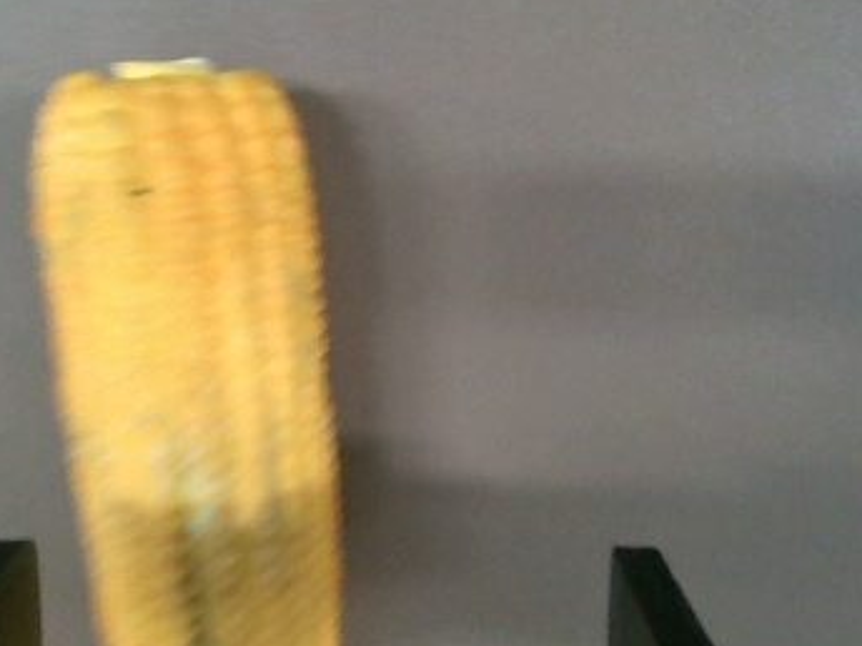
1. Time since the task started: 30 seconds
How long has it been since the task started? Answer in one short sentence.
It has been 30 seconds since the task started.
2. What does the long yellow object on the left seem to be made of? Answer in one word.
Corn
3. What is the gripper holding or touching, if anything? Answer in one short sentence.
The gripper doesn't seem to be holding anything.
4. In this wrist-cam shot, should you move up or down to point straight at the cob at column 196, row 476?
Up
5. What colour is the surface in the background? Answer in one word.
Grey
